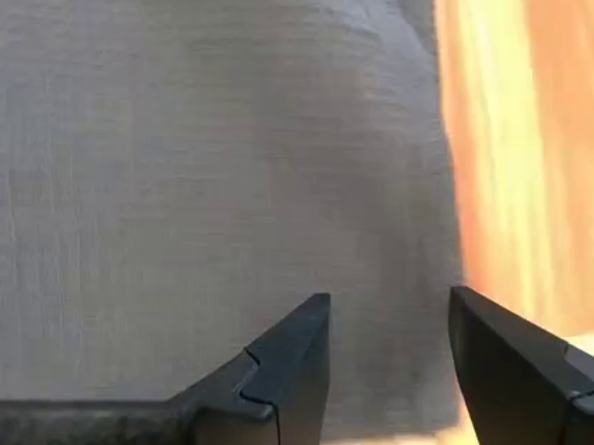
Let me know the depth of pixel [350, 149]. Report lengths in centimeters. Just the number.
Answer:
11.9
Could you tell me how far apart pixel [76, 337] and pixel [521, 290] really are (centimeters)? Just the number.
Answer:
12.3
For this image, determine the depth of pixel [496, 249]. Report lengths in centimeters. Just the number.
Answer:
12.9
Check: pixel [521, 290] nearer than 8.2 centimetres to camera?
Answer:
no
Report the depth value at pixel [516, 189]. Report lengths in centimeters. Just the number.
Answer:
13.0
